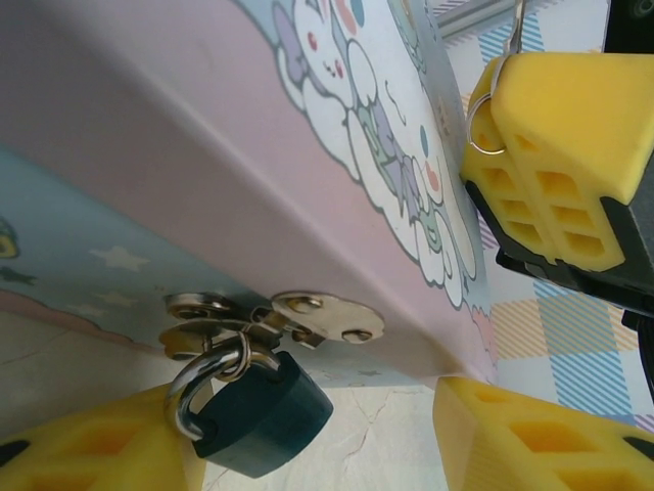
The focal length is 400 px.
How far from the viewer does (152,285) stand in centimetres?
5.8

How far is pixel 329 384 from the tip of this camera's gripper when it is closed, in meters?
0.04

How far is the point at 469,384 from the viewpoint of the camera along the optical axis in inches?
3.28

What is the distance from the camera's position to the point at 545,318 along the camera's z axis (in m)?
0.61

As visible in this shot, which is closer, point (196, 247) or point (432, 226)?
point (196, 247)

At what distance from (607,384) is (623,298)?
574 mm

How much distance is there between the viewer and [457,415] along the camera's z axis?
78mm

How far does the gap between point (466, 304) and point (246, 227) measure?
0.232ft

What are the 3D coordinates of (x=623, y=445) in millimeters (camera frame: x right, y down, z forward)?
(46, 30, 61)

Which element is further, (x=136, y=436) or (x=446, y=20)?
(x=446, y=20)

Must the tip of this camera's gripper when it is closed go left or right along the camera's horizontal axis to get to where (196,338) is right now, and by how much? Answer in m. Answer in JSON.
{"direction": "left", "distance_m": 0.024}

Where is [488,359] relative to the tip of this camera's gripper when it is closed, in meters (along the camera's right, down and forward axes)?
(0.045, -0.005, 0.016)

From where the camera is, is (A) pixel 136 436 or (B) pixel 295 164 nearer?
(B) pixel 295 164

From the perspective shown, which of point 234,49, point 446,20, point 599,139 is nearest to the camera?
point 234,49

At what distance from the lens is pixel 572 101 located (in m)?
0.09

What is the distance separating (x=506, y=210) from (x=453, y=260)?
4.7 centimetres

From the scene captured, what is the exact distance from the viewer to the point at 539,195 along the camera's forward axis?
0.10 meters

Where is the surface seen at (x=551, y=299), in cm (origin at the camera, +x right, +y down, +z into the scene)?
(35.0, 8.0, 60.5)

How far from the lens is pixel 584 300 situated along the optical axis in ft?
1.92

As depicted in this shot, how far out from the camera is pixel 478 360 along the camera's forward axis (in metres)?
0.10

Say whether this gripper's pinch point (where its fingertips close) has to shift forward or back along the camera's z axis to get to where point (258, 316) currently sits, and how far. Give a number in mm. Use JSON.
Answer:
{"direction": "back", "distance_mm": 29}

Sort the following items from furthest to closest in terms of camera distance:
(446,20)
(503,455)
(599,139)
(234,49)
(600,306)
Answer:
(446,20)
(600,306)
(599,139)
(503,455)
(234,49)

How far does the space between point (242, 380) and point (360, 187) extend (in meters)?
0.05

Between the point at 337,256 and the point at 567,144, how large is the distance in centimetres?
7.3

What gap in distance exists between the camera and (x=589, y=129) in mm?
87

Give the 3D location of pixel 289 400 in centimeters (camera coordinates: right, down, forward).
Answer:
(-0.6, 2.8, 7.3)

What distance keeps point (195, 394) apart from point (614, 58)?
0.370ft
